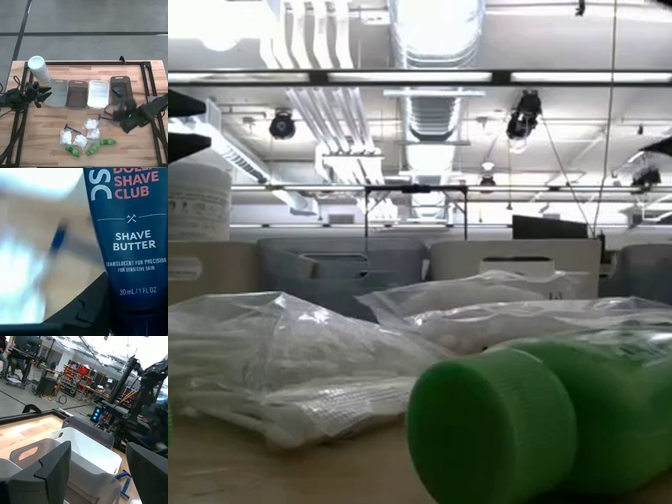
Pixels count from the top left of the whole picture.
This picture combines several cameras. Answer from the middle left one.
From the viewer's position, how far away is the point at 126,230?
0.073 meters

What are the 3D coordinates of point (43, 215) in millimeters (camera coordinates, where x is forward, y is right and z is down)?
(296, -55, -51)

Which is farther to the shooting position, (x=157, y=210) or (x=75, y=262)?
(x=75, y=262)

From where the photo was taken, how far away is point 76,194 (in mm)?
274

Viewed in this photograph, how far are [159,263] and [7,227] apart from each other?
285mm

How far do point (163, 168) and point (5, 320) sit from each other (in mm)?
314

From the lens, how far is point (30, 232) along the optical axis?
305 mm

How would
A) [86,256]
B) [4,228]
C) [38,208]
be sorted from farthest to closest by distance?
[4,228] > [38,208] > [86,256]

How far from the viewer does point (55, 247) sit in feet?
0.947

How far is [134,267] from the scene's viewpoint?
0.249 feet

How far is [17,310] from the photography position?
0.309 metres

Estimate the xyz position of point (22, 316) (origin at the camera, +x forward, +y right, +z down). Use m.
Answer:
(0.306, -0.084, 0.090)

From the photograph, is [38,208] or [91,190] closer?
[91,190]

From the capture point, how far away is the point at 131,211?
0.231 ft

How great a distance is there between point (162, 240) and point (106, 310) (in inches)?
1.39

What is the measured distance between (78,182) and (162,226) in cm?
22.0

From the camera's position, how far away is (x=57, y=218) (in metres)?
0.287
